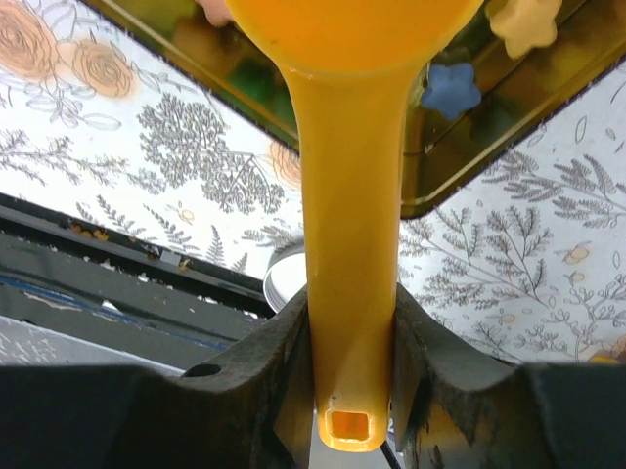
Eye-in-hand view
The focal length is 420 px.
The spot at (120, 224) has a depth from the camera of 29 centimeters.
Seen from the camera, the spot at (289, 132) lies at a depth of 15 centimeters.
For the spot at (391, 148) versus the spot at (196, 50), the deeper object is the spot at (196, 50).
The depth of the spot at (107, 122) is 23 centimeters.
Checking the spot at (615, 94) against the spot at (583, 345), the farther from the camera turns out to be the spot at (583, 345).
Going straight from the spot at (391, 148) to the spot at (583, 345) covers 28 centimeters.
